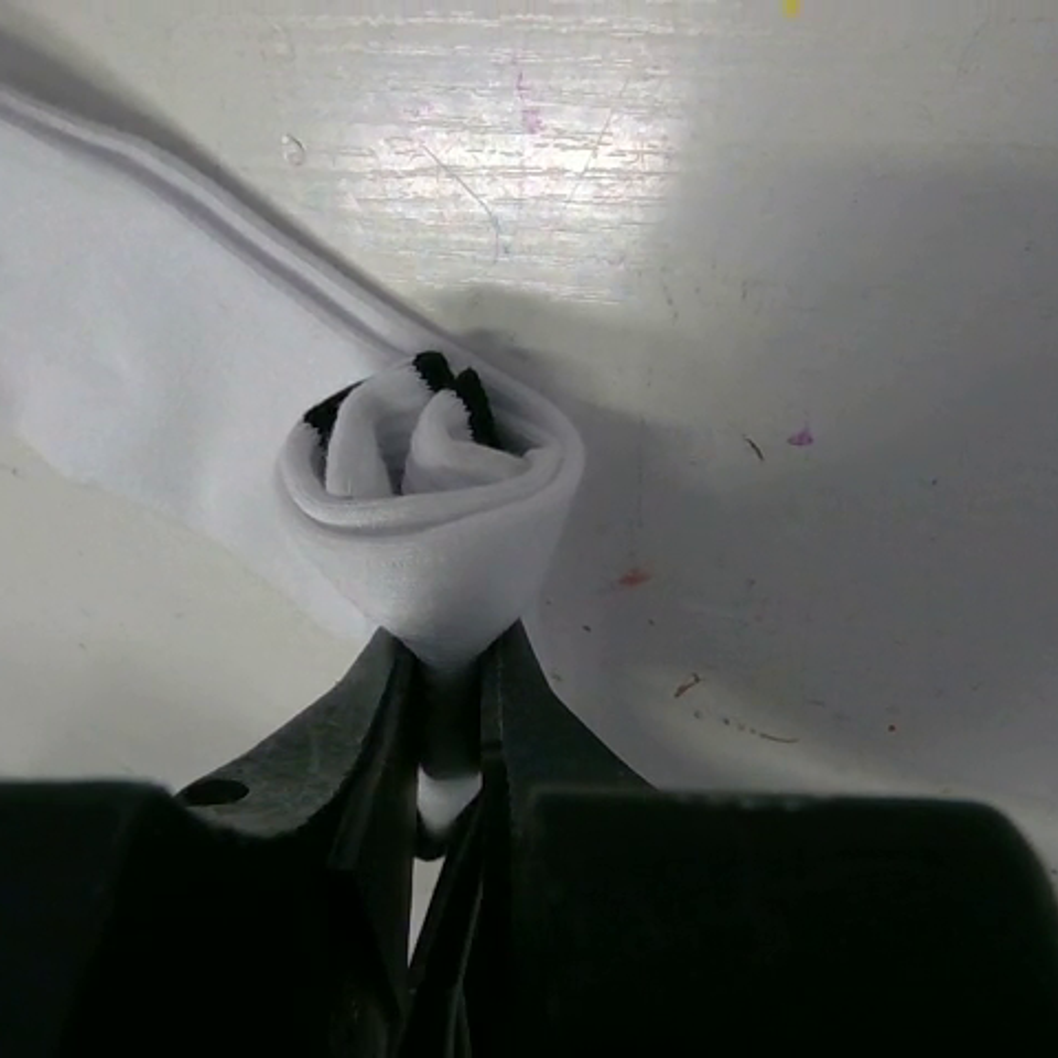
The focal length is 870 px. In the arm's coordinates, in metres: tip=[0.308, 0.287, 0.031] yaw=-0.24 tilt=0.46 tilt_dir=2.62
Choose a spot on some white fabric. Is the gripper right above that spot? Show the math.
White fabric: pixel (12, 254)
Spot straight below the gripper: (503, 561)
Offset right in the image ≈ -0.085 m
Offset up in the image ≈ 0.050 m
Image right, in the arm's axes = (cos(yaw), sin(yaw)) = (cos(-0.24), sin(-0.24)) = (0.971, -0.238)
Image up, in the arm's axes = (-sin(yaw), cos(yaw)) = (0.238, 0.971)
Move = offset right * image right + offset up * image up = -0.085 * (0.971, -0.238) + 0.050 * (0.238, 0.971) = (-0.071, 0.069) m
New position = tip + move = (0.308, 0.287) + (-0.071, 0.069) = (0.237, 0.356) m
Distance to move = sqrt((-0.071)^2 + 0.069^2) = 0.099 m
Lined up (within 0.02 m)? 0.099 >= 0.02, so no
